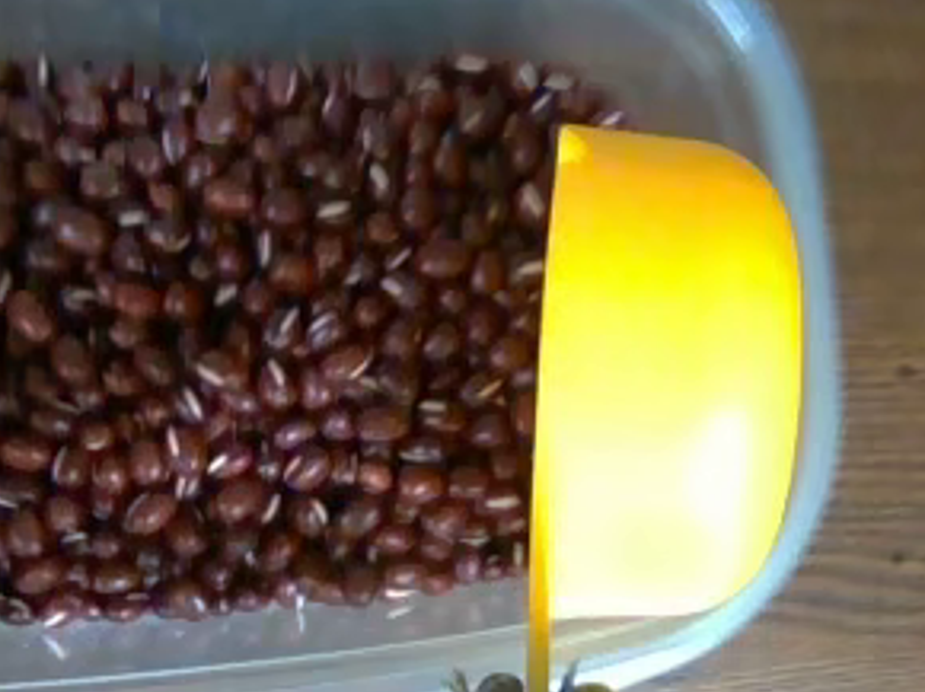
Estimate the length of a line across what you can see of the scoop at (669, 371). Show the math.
Real size ≈ 5.1 cm
Opposite edges: (658, 613), (680, 141)
Size in the image = √((680 - 658)² + (613 - 141)²) = 473 px
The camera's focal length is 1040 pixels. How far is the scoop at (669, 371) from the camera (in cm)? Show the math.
Depth = focal length × real size / size in the image = 1040 × 5.1 / 473 = 11.2 cm
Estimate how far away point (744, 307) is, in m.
0.107
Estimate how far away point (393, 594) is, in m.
0.166
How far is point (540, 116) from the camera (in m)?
0.176
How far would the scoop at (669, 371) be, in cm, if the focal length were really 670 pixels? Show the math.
Depth = focal length × real size / size in the image = 670 × 5.1 / 473 = 7.2 cm
